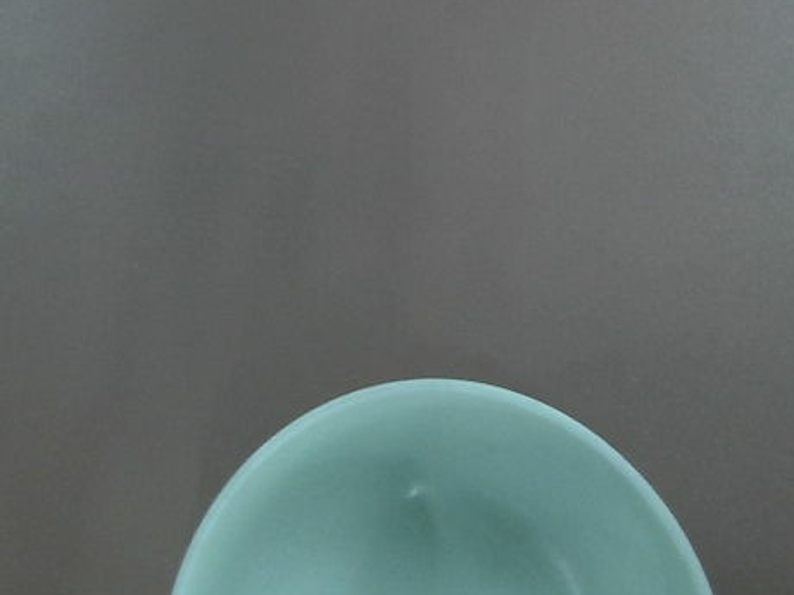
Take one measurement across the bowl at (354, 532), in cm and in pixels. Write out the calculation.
Actual span ≈ 11.8 cm
Opposite edges: (201, 523), (677, 523)
Apparent span = 677 − 201 = 476 px
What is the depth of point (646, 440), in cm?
24.6
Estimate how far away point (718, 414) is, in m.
0.244
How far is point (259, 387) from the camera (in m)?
0.277
